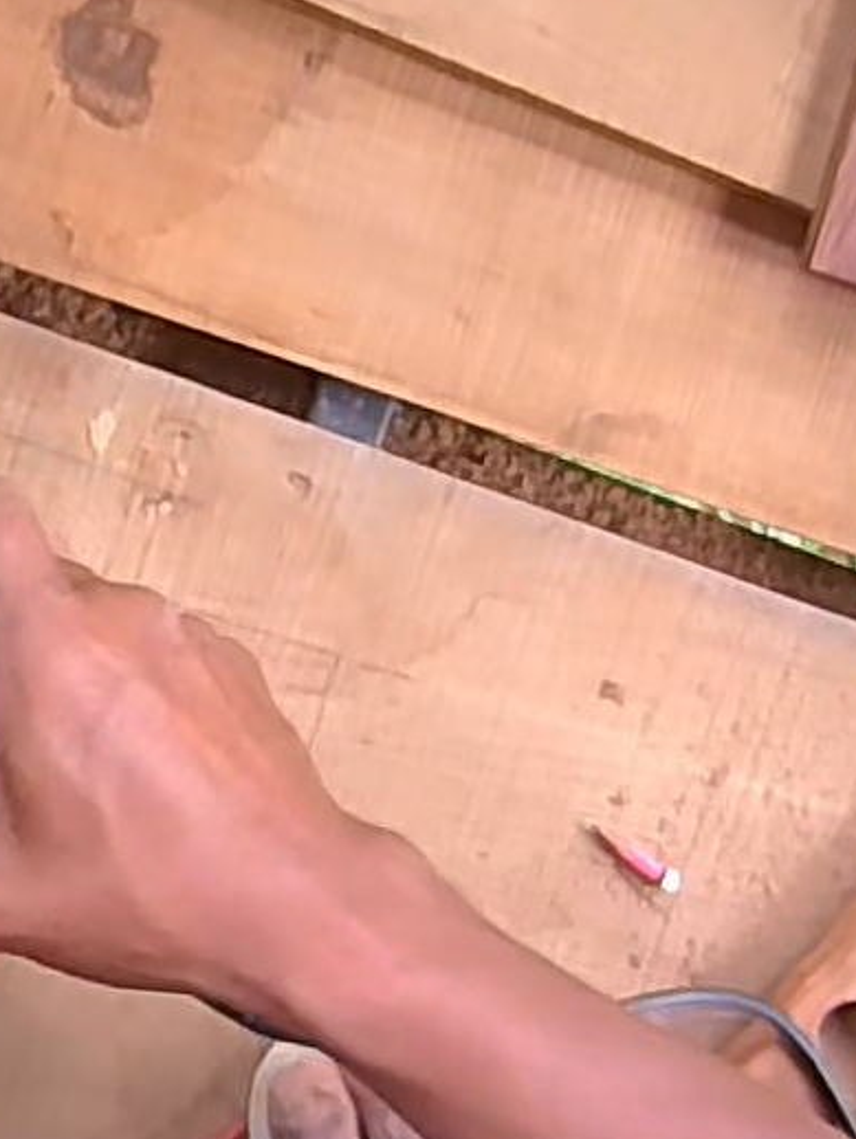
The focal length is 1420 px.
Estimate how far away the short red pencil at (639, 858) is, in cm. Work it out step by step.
Edge pixels: (585, 828), (680, 886)
Physical size across the view: about 4.3 cm
Apparent size = sqrt((680 - 585)^2 + (886 - 828)^2) = 111 px
Depth = focal length * physical size / apparent size = 1420 * 4.3 / 111 = 55.0 cm
